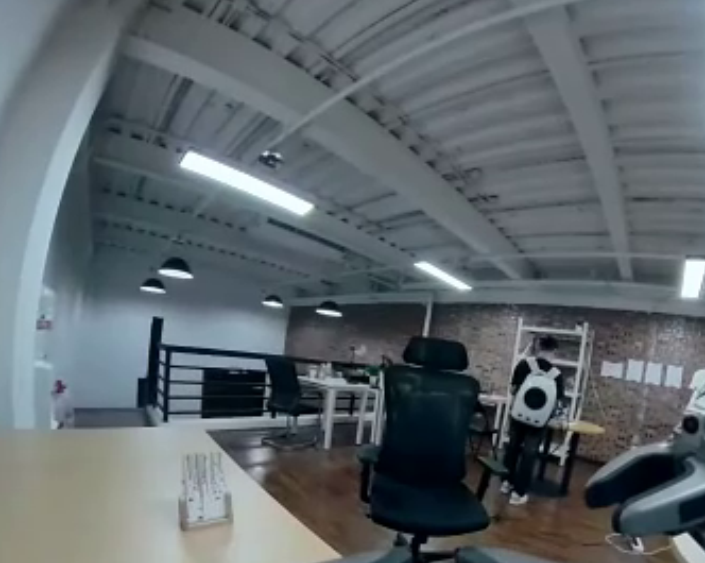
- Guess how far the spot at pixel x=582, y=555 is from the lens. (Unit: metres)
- 1.14 metres
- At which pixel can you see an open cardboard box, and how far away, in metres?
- I don't see an open cardboard box.
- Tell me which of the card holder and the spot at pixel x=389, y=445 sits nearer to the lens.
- the card holder
